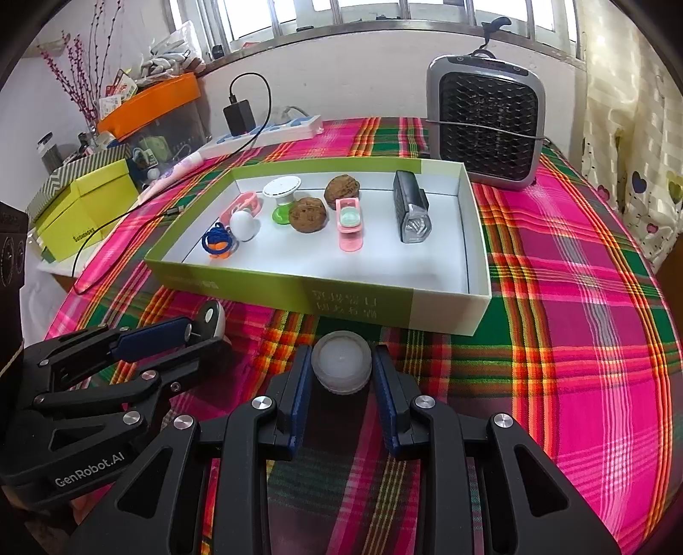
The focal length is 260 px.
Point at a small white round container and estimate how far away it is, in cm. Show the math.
Position in the image: (342, 367)
Opposite edges: (341, 330), (341, 395)
Size in the image = 395 − 330 = 65 px
Physical size ≈ 3.0 cm
Depth = focal length × physical size ÷ size in the image = 260 × 3.0 ÷ 65 = 12.0 cm
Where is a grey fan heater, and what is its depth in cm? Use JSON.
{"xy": [487, 120], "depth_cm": 17.1}
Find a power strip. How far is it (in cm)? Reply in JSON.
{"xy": [269, 132], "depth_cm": 38.5}
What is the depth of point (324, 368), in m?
0.11
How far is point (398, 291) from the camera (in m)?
0.12
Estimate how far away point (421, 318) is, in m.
0.13
